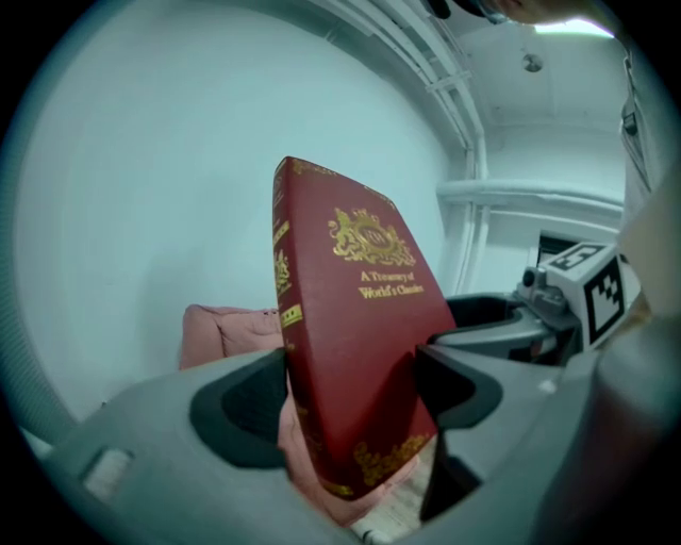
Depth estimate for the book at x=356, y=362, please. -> 0.075 m
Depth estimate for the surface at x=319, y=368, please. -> 0.065 m
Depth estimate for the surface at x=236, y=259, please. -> 0.681 m
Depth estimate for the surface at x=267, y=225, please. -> 0.742 m
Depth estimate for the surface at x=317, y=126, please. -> 0.744 m
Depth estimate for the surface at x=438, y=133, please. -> 1.502 m
